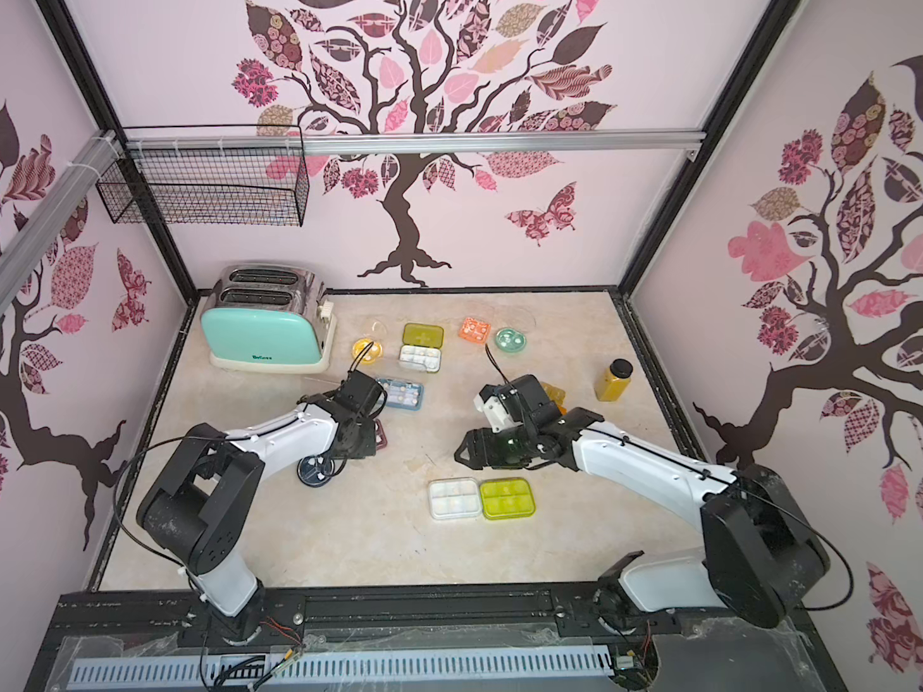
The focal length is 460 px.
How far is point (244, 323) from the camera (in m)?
0.984
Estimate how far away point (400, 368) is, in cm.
106.6
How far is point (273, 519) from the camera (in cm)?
84.8
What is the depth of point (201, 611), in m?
0.749
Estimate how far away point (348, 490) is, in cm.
87.7
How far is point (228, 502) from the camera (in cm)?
45.8
